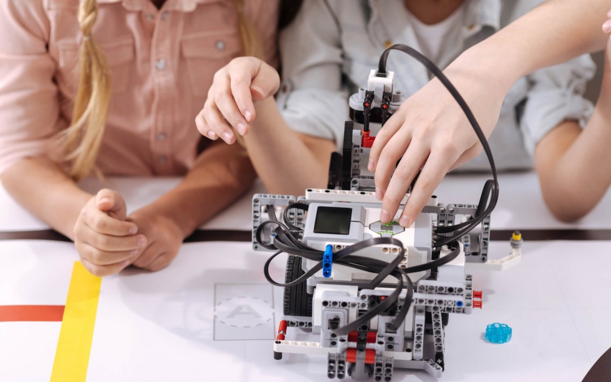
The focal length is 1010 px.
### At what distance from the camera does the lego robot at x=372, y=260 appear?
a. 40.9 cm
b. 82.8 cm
b

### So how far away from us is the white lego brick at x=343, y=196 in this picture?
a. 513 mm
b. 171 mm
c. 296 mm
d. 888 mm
d

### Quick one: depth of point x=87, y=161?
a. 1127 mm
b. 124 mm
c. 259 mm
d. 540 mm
a

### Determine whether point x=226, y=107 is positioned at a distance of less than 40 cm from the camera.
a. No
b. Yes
a

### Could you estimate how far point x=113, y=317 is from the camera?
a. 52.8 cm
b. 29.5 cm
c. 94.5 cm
c

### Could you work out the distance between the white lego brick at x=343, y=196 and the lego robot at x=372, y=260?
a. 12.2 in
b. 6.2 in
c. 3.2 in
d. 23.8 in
c

